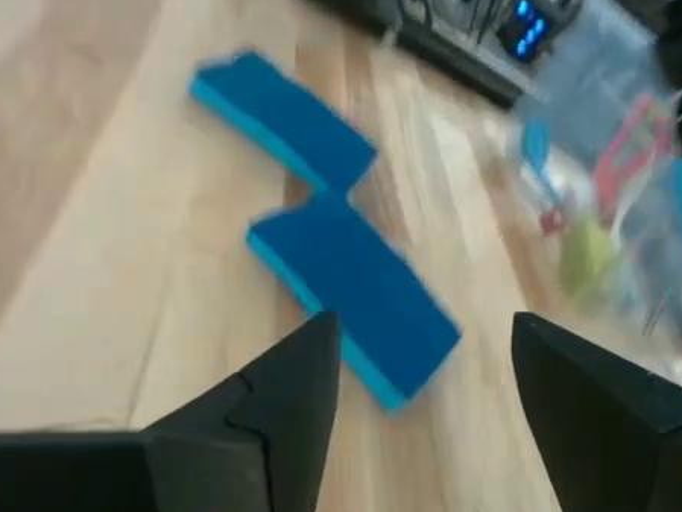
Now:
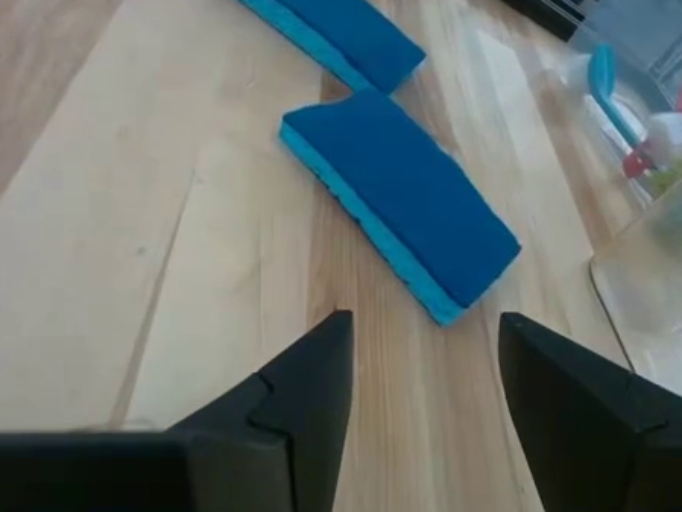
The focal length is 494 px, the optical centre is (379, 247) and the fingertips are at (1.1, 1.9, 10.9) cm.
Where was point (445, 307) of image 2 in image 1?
[391, 398]
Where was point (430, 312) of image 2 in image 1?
[378, 401]
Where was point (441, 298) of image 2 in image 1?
[387, 389]
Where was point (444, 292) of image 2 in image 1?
[390, 383]
